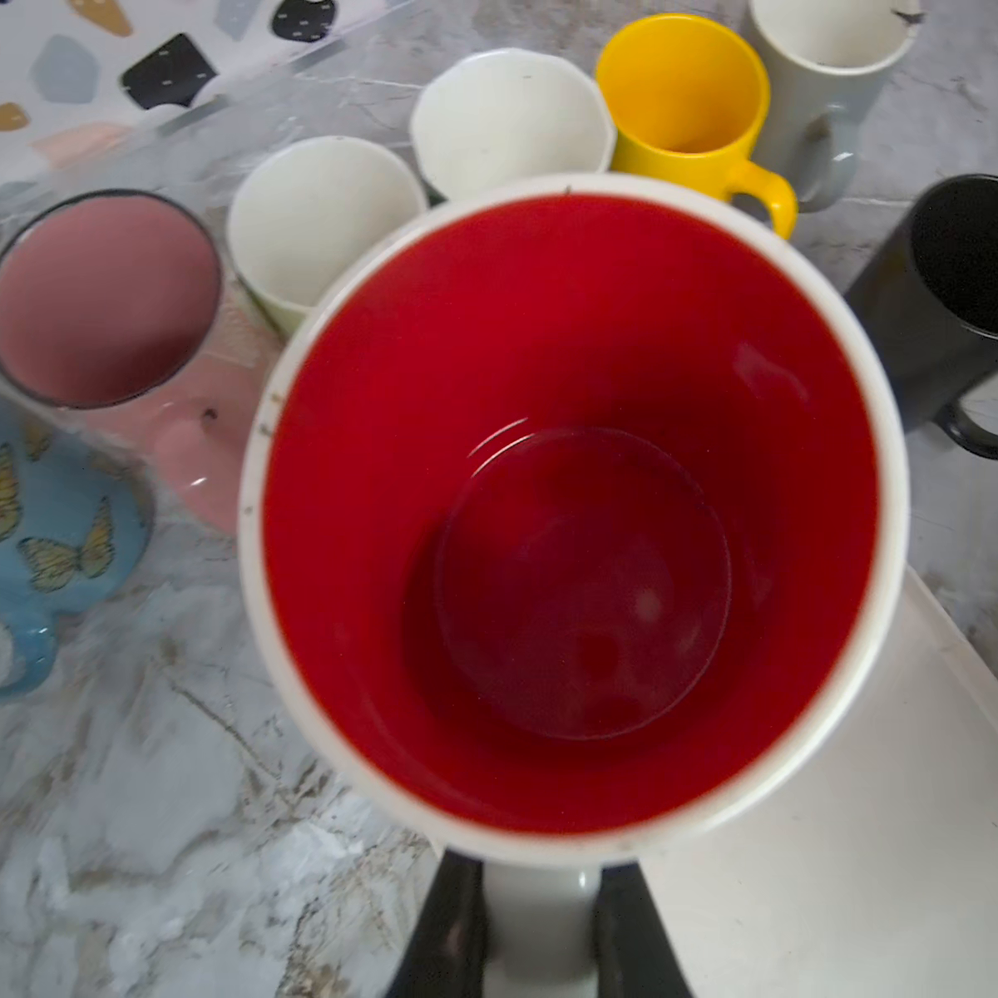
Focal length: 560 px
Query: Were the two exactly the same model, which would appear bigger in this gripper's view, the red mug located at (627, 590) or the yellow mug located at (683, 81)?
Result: the red mug
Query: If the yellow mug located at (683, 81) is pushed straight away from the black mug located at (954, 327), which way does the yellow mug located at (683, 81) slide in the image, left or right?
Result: left
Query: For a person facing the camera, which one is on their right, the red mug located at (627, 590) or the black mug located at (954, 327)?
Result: the red mug
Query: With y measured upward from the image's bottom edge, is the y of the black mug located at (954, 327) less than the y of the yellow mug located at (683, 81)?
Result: yes
